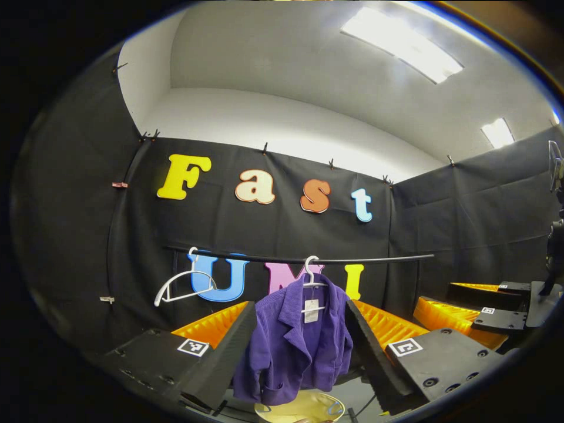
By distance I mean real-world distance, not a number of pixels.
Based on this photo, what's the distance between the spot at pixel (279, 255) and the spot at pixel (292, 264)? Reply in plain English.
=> distance from the spot at pixel (279, 255) to the spot at pixel (292, 264) is roughly 9.1cm
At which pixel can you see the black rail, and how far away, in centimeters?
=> (372, 260), 48.1cm
